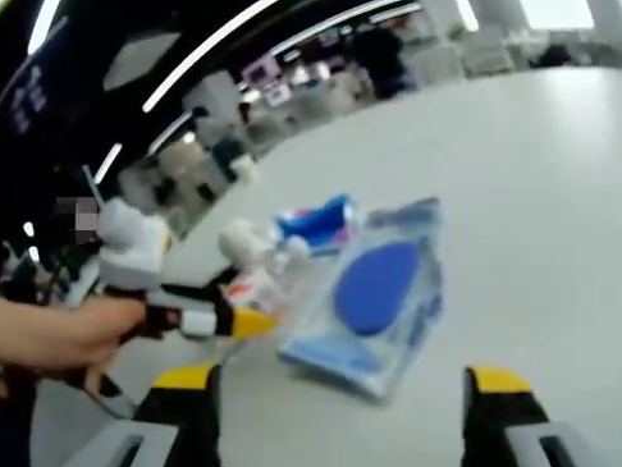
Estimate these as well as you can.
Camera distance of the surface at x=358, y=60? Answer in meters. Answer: 2.306 m.
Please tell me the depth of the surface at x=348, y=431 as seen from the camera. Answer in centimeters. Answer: 16.1 cm.
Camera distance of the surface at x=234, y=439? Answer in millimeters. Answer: 193 mm.
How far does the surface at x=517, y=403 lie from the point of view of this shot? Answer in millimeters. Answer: 55 mm.
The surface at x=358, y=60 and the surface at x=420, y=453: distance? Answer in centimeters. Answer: 290.8 cm.
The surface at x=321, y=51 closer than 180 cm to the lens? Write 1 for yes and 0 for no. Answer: 0
